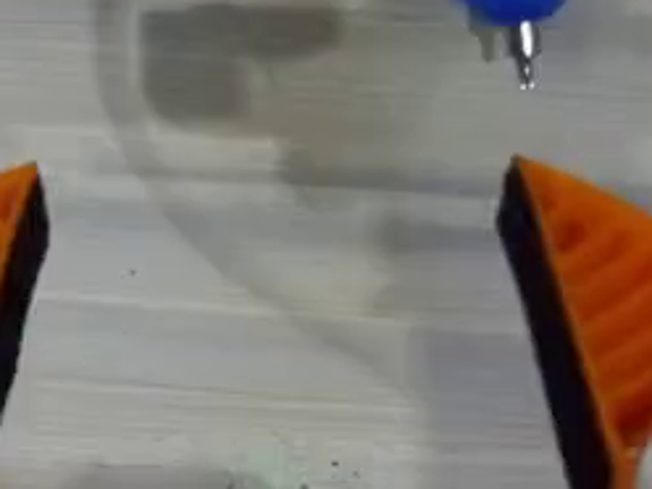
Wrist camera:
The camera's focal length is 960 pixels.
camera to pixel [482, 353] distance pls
40.0 centimeters
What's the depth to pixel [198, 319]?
39.0 centimeters
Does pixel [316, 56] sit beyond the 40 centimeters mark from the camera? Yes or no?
no
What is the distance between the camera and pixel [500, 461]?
42.1 centimeters
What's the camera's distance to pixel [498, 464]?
42.1 centimeters
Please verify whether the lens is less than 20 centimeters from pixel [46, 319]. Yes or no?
no
